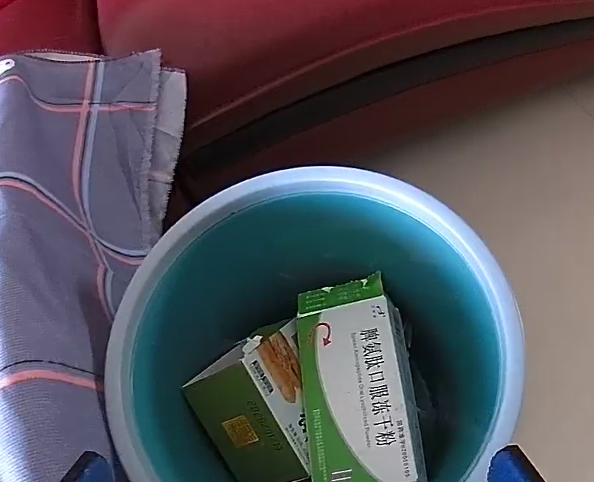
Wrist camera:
What's the distance from my viewpoint to the light blue bin at column 489, row 263? -> roughly 23.5 cm
Which is further into the scene, the surface at column 229, row 384 or the surface at column 151, row 108? -> the surface at column 151, row 108
Tell me the distance from the viewpoint to the green-and-white box at column 357, row 391. -> roughly 30.3 cm
In three-dimensional space, how far apart are the light blue bin at column 489, row 263 and the surface at column 516, row 42? -> roughly 50.5 cm
Straight-line distance, the green-and-white box at column 357, row 391 to the surface at column 151, row 108? -> roughly 33.4 cm
What's the as-the-crow-flies distance from the surface at column 152, row 166 to the surface at column 31, row 60? -> roughly 18.8 cm
Tell me which of the surface at column 318, row 403 and the surface at column 542, row 320 is more distant from the lens. -> the surface at column 542, row 320
Where along the depth axis is the surface at column 516, row 42, counting from the camera? -> roughly 57.4 cm
